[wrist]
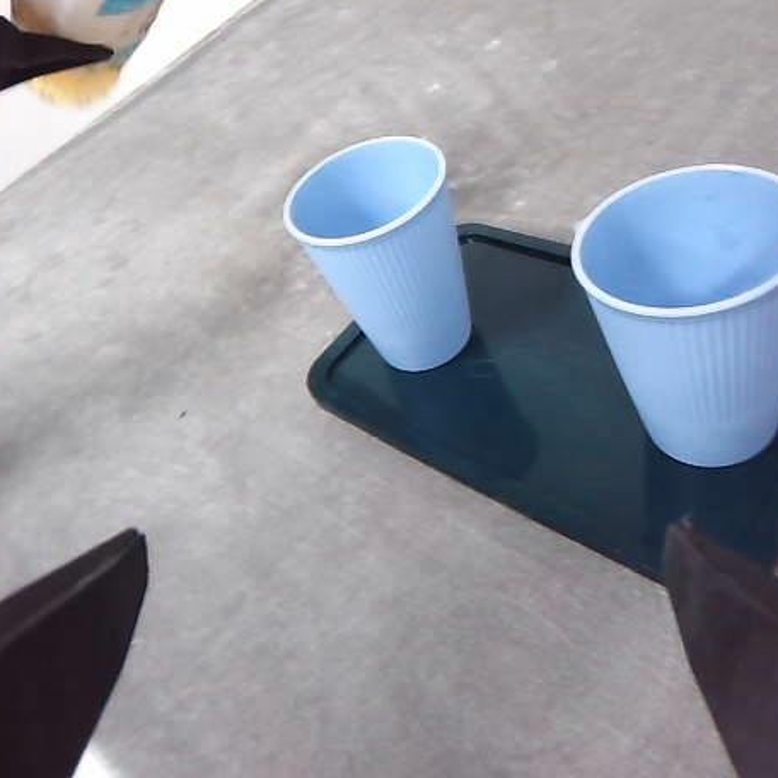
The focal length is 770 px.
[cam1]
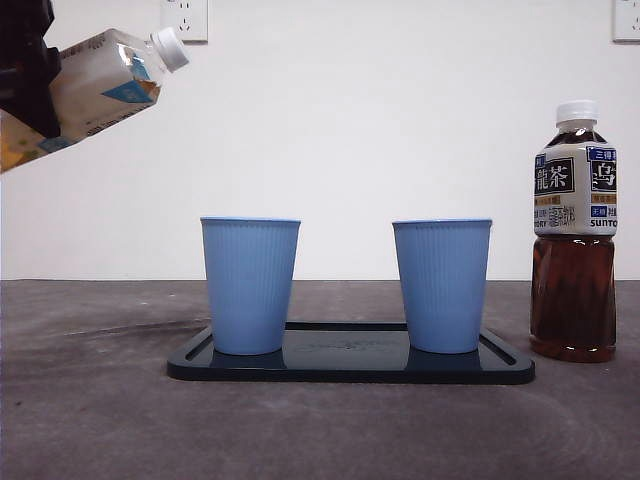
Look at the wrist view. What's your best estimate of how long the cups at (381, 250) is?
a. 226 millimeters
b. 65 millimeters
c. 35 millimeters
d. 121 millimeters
d.
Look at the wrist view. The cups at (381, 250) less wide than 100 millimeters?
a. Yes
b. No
a.
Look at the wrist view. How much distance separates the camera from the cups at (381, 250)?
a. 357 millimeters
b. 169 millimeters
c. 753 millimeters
a.
